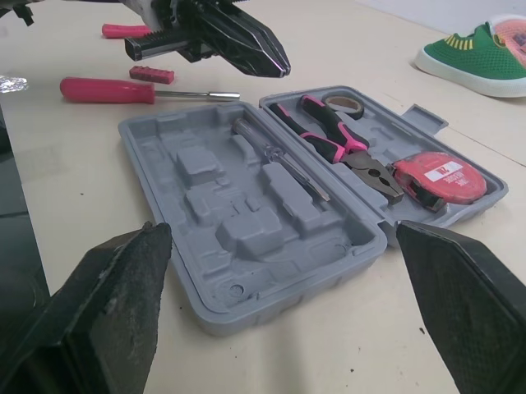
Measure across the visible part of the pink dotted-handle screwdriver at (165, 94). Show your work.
True size ~ 17.5 cm
Opposite edges: (60, 88), (239, 99)
Size in pixels = sqrt((239 - 60)**2 + (99 - 88)**2) = 179 px
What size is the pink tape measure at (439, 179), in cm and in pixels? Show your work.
True size ~ 6.1 cm
Opposite edges: (403, 188), (477, 171)
Size in pixels = sqrt((477 - 403)**2 + (188 - 171)**2) = 76 px
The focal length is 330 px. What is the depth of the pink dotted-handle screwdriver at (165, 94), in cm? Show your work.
Depth = focal length * true size / size in pixels = 330 * 17.5 / 179 = 32.3 cm
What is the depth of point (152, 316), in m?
0.080
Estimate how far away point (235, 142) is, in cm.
27.5
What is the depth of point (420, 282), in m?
0.087
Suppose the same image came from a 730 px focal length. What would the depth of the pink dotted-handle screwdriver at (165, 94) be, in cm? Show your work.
Depth = focal length * true size / size in pixels = 730 * 17.5 / 179 = 71.4 cm
